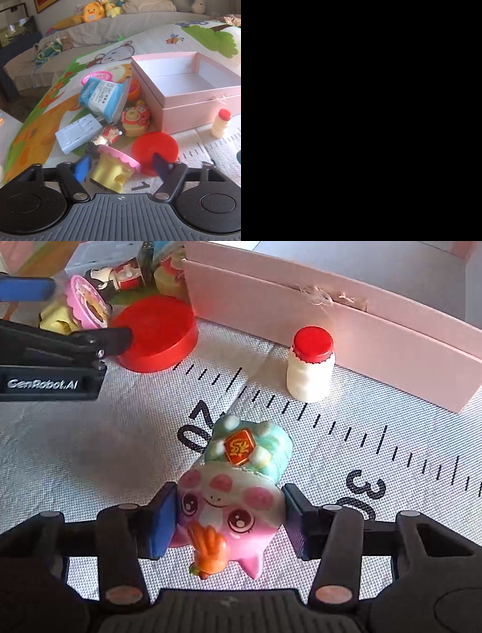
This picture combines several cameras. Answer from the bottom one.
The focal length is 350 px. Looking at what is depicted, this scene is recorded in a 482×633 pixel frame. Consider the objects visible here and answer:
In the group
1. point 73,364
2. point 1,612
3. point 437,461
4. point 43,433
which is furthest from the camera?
point 43,433

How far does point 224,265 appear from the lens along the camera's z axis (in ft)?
0.647

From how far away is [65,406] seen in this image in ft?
0.756

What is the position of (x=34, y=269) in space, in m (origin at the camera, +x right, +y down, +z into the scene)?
(-0.244, -0.191, 0.333)

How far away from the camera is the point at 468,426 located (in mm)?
198

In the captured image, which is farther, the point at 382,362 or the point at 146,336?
the point at 146,336

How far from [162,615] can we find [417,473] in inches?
7.02

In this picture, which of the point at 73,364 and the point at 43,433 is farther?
the point at 43,433

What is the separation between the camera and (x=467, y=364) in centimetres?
16.8

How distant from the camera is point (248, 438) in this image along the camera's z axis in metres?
0.140

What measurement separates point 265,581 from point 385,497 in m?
0.080

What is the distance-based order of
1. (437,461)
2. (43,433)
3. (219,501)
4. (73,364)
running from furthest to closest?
(43,433), (437,461), (73,364), (219,501)

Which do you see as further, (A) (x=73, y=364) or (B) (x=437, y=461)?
(B) (x=437, y=461)

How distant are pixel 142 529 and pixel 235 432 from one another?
0.060m

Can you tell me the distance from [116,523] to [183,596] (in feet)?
0.112

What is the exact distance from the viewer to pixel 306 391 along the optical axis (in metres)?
0.209

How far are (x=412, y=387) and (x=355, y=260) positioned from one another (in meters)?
0.144

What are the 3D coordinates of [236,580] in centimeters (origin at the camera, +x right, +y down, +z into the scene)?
(-0.2, 7.0, 16.4)

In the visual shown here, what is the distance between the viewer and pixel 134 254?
284 mm

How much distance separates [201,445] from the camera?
21.0cm

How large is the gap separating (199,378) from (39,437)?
0.394ft

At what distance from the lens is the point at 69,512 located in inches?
7.65

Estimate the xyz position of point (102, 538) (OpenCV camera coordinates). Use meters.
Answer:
(-0.032, 0.024, 0.078)
